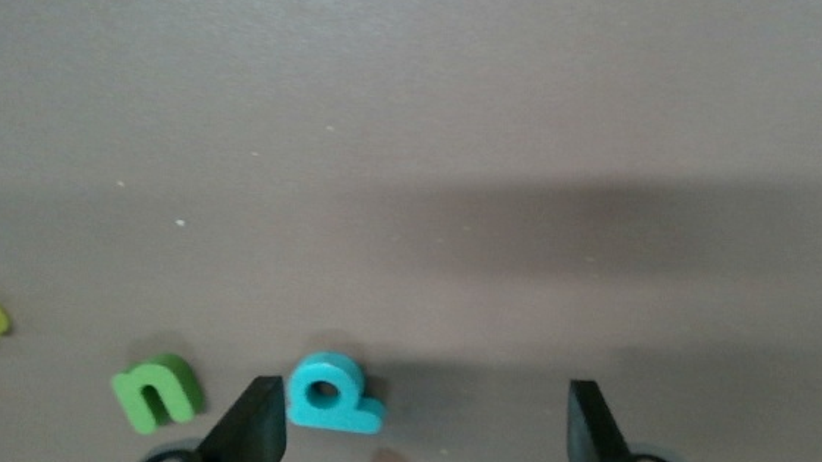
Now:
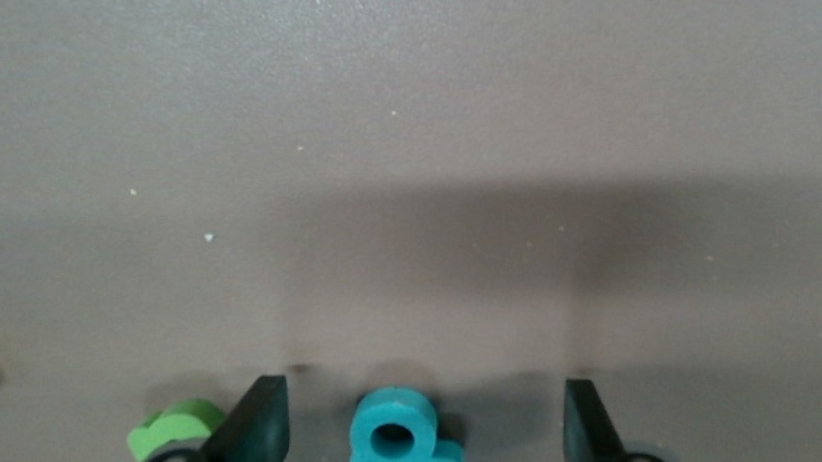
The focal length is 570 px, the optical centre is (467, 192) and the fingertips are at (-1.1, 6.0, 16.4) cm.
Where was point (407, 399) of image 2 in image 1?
[337, 362]
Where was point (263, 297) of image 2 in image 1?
[225, 272]
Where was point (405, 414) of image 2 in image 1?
[334, 373]
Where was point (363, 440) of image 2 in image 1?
[299, 393]
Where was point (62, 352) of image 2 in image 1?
[60, 310]
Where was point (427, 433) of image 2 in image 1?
[351, 390]
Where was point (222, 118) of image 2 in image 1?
[193, 126]
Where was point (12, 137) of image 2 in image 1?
[25, 135]
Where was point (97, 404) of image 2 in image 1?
[88, 353]
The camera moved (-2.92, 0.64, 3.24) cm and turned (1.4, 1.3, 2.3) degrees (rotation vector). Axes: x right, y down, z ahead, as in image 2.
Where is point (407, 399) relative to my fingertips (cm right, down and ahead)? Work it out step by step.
Match in image 1: (337, 362)
Lens distortion: small
Without the rotation = (337, 362) rotated by (-1.4, -1.3, -2.3) degrees = (330, 384)
Disparity in x = 330 - 407 = -77 px
Pixels from centre = 330 - 467 = -137 px
Depth = (focal length * move right - pixels from centre * move ahead) / disparity = (570 * (-2.92) - (-137) * 3.24) / (-77) = (-1664.4 - (-443.88)) / (-77) = -1220.52 / (-77) = 15.9 cm
Right of the camera = (x - centre x) * depth / focal length = (407 - 467) * 15.9 / 570 = -1.7 cm
Down from the camera = (y - centre y) * depth / focal length = (399 - 192) * 15.9 / 570 = 5.8 cm
From the fingertips = (right, down, depth) - fingertips = (-1.7, 5.8, 15.9) - (-1.1, 6.0, 16.4) = (-0.6, -0.2, -0.5) cm
Would the fingertips close on that exact spot? yes
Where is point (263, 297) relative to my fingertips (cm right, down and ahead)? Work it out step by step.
Match in image 1: (225, 272)
Lens distortion: small
Without the rotation = (225, 272) rotated by (-1.4, -1.3, -2.3) degrees = (212, 297)
Disparity in x = 212 - 263 = -51 px
Pixels from centre = 212 - 467 = -255 px
Depth = (focal length * move right - pixels from centre * move ahead) / disparity = (570 * (-2.92) - (-255) * 3.24) / (-51) = (-1664.4 - (-826.2)) / (-51) = -838.2 / (-51) = 16.4 cm
Right of the camera = (x - centre x) * depth / focal length = (263 - 467) * 16.4 / 570 = -5.9 cm
Down from the camera = (y - centre y) * depth / focal length = (297 - 192) * 16.4 / 570 = 3.0 cm
From the fingertips = (right, down, depth) - fingertips = (-5.9, 3.0, 16.4) - (-1.1, 6.0, 16.4) = (-4.8, -3.0, 0.0) cm
Would the fingertips close on that exact spot? no
